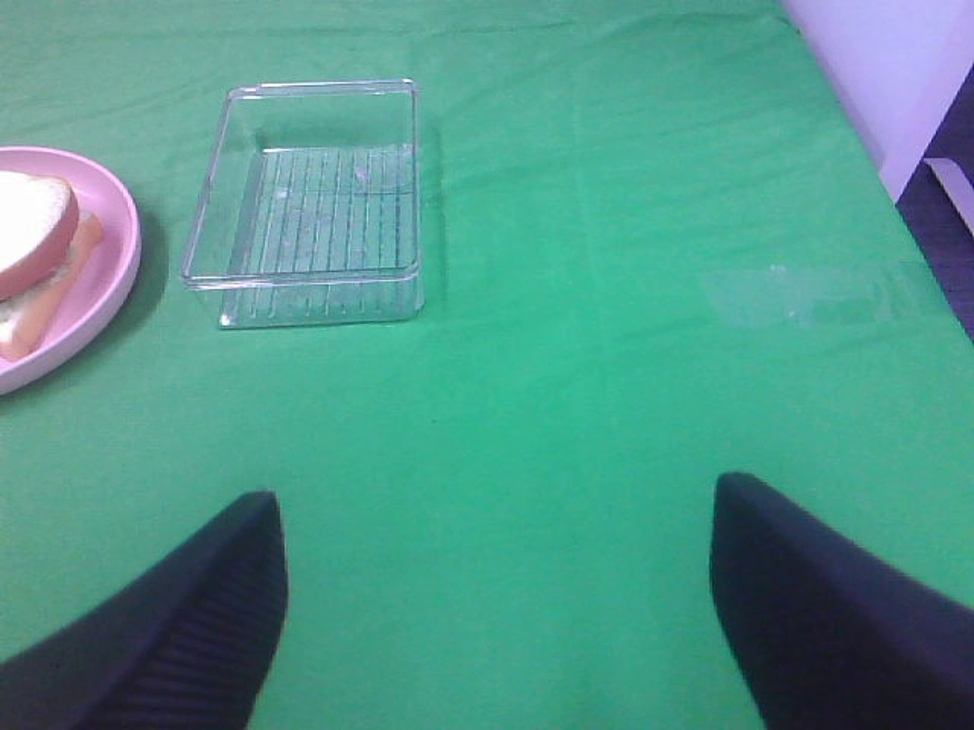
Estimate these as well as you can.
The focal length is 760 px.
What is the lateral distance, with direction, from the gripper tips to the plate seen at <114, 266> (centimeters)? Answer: Left by 22 centimeters.
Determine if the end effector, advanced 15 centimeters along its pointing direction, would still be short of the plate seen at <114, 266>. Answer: Yes.
